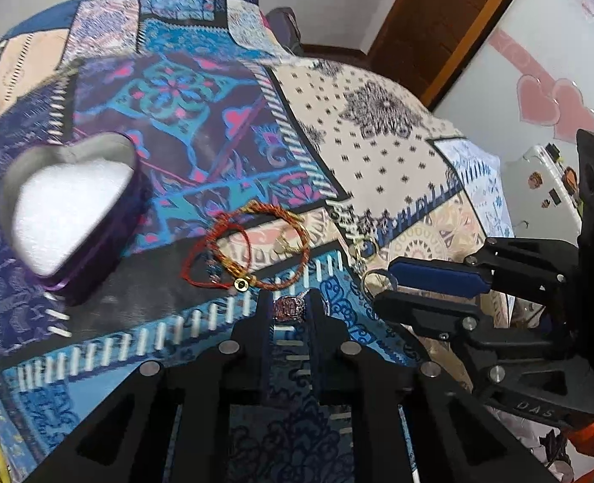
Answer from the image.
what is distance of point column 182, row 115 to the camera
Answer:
The estimated depth of point column 182, row 115 from the camera is 175 mm.
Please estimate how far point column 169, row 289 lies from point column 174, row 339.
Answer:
The Euclidean distance from point column 169, row 289 to point column 174, row 339 measures 28 mm.
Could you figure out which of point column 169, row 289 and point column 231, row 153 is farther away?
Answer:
Seen from the camera, of point column 169, row 289 and point column 231, row 153 the further one is point column 231, row 153.
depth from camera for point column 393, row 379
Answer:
Relative to the camera, point column 393, row 379 sits at a depth of 64 mm.
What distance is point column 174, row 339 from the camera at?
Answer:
By my estimate, point column 174, row 339 is 113 mm from the camera.
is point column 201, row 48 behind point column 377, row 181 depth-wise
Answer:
yep
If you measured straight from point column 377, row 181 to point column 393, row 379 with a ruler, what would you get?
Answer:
The estimated distance from point column 393, row 379 to point column 377, row 181 is 179 mm.
